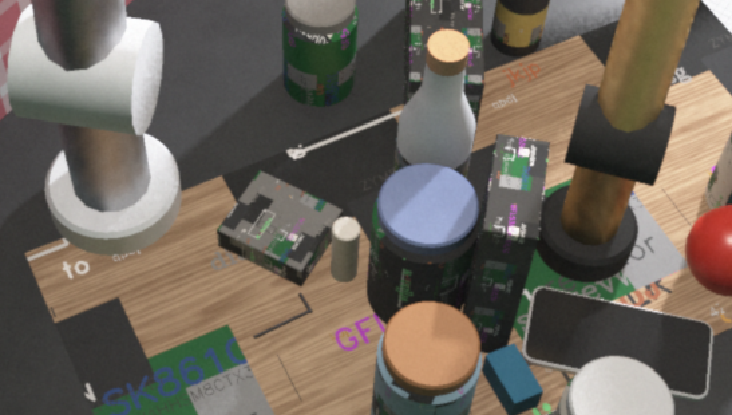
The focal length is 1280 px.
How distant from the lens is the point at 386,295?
1.02 meters

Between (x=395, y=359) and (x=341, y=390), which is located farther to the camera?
(x=341, y=390)

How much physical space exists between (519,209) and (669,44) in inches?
6.09

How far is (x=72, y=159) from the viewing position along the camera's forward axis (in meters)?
1.01

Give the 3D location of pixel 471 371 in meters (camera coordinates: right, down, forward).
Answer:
(0.072, 0.112, 0.876)

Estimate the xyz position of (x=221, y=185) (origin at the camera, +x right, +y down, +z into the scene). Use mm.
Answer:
(-128, -20, 1129)

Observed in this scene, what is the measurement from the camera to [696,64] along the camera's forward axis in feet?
4.02

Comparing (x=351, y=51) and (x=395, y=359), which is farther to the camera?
(x=351, y=51)

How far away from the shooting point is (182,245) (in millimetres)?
1093

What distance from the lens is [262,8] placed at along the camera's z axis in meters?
1.25

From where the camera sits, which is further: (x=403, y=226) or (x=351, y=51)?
(x=351, y=51)

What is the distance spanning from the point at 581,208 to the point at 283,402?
0.28 m

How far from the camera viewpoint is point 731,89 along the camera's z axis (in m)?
1.21

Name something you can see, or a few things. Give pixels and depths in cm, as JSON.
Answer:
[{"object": "block", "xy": [511, 380], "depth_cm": 100.5}, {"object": "cylinder", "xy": [344, 249], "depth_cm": 103.3}, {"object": "bottle", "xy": [521, 7], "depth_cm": 116.9}]

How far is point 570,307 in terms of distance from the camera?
1066 millimetres

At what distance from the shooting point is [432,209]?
0.96 m

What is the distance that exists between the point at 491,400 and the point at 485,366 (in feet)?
0.09

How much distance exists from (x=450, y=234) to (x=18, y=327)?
0.37m
